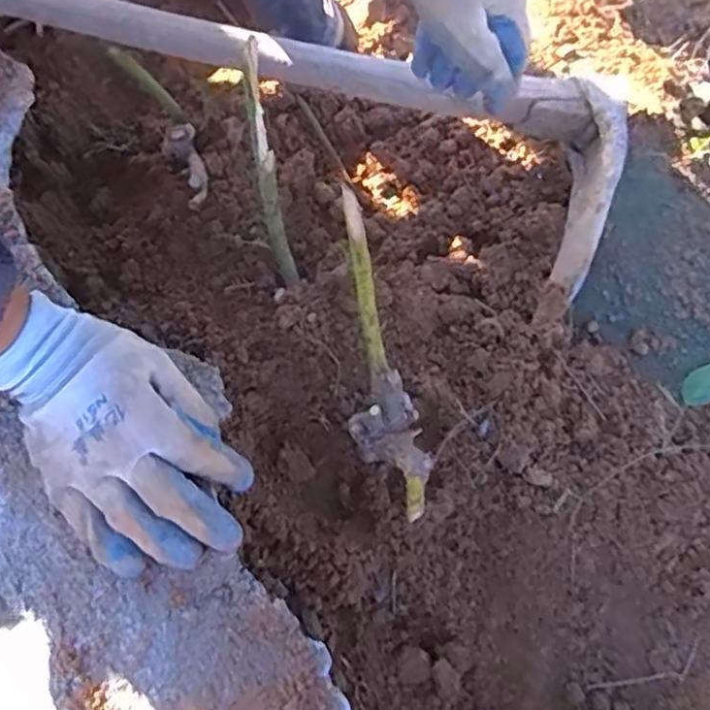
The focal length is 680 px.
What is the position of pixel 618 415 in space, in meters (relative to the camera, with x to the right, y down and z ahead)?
(0.198, 0.045, 0.515)

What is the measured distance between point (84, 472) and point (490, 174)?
14.96 inches

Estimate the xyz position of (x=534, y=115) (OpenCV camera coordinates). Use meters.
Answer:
(0.139, -0.185, 0.524)

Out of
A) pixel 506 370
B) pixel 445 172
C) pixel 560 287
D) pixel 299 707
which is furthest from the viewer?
pixel 445 172

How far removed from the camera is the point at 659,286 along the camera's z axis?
0.540 m

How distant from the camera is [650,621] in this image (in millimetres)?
498

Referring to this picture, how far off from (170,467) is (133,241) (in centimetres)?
24.7

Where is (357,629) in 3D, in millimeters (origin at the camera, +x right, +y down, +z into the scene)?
(2, 196, 493)

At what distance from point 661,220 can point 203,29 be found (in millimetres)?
385

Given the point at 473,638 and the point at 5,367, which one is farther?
the point at 473,638

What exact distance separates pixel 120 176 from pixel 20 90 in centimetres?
11.7

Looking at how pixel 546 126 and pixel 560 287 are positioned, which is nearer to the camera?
pixel 560 287

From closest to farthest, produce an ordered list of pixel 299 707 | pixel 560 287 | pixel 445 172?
pixel 299 707
pixel 560 287
pixel 445 172

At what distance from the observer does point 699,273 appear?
0.543m

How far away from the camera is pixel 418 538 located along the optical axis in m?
0.499

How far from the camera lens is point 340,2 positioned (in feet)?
2.086

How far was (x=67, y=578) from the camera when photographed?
1.273 feet

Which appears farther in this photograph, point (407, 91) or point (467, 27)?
point (407, 91)

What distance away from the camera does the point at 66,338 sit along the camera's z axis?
38.1 cm

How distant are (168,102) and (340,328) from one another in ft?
0.797

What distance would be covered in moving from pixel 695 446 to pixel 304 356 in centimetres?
30.0

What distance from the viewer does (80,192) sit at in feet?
1.922

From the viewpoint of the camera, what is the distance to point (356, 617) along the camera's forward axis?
49.6cm
